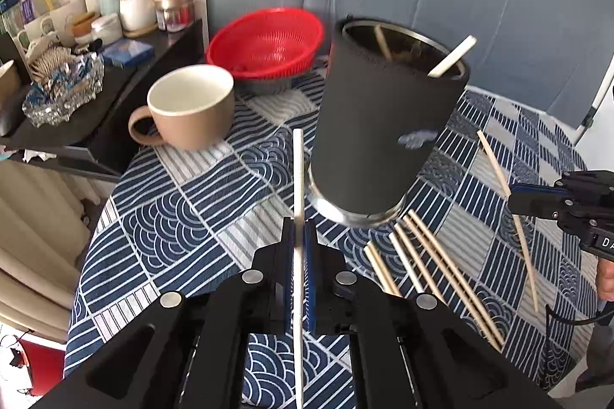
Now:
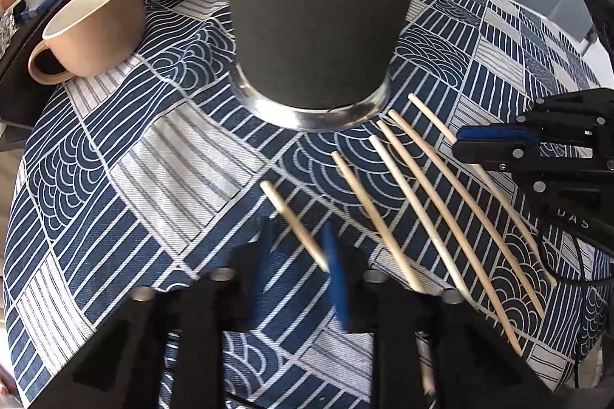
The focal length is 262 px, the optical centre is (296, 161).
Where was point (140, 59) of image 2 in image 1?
[230, 149]
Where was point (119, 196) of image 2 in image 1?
[227, 254]
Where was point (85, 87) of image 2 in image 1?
[177, 156]
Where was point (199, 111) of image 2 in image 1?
[283, 204]
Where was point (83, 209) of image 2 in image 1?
[188, 257]
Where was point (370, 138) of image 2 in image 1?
[389, 234]
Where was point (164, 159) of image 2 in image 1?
[262, 234]
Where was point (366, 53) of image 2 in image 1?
[397, 188]
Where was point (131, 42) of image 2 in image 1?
[222, 132]
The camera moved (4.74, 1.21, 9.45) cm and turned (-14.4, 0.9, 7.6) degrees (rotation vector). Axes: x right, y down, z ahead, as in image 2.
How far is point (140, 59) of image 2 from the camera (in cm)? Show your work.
In image 1: (230, 149)
Lens distortion: too large to triangulate
Depth by eye ~ 18.4 cm
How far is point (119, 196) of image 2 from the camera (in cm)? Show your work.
In image 1: (227, 254)
Lens distortion: too large to triangulate
Depth by eye ~ 12.8 cm
